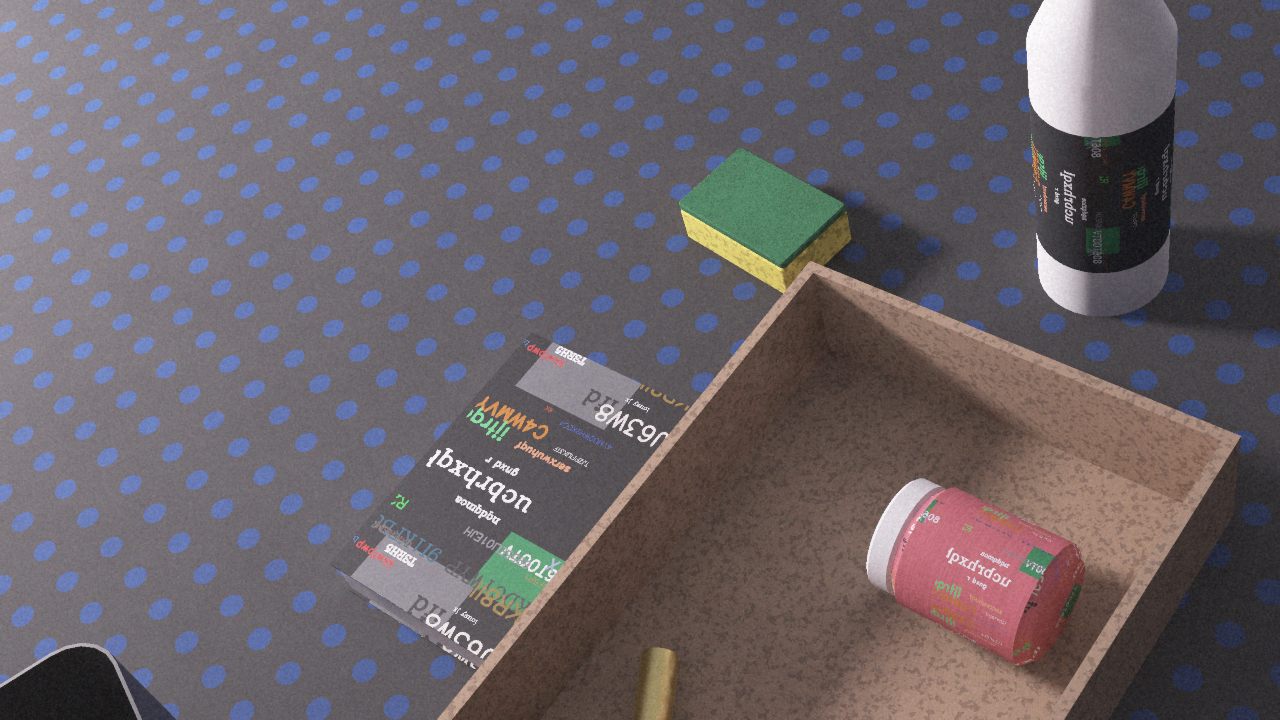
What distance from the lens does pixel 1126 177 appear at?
0.88 meters

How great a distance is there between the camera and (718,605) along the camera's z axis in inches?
35.75

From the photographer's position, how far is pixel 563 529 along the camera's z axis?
928 mm

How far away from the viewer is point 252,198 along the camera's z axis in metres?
1.21

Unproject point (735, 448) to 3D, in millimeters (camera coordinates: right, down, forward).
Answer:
(55, 51, 951)

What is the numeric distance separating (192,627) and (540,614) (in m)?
0.26

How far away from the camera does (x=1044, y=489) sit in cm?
90.7

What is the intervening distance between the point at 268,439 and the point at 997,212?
490mm

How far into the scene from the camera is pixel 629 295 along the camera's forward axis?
3.505 ft

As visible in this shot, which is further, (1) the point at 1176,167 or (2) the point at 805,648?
(1) the point at 1176,167

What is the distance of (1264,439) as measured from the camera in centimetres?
89.9

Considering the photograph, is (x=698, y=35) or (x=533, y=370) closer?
(x=533, y=370)

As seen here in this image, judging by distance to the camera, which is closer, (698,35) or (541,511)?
(541,511)

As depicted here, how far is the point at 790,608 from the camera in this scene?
89.7 cm

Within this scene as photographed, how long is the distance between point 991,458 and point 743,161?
270 mm

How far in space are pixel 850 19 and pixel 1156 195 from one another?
34.6cm

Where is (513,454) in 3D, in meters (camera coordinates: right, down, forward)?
(-0.075, 0.056, 0.969)
